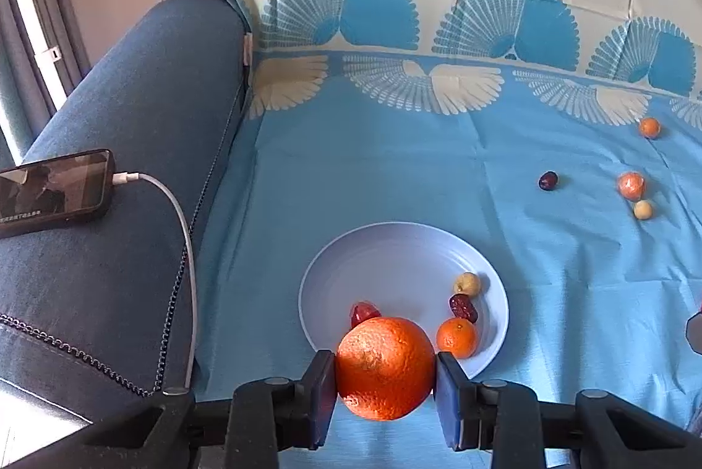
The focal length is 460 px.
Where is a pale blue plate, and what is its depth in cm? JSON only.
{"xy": [402, 268], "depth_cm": 47.6}
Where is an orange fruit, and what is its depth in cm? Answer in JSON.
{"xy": [385, 360], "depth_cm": 13.8}
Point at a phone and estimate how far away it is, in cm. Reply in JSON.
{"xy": [52, 192], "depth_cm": 29.9}
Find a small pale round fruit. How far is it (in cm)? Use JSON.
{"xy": [467, 285], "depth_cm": 45.0}
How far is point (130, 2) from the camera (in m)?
0.804
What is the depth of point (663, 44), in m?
0.727
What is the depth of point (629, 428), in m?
0.080
